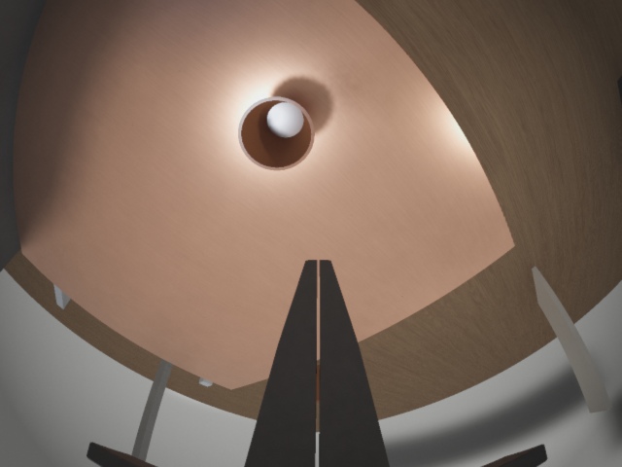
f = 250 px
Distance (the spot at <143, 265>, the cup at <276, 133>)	14.3 inches.
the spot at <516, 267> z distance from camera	55.2 inches.
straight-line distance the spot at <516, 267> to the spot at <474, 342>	42.4 inches.
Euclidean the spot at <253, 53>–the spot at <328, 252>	11.3 inches.
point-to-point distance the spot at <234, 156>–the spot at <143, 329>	23.3 inches.
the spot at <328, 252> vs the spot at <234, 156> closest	The spot at <234, 156>.
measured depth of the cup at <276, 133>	10.8 inches.
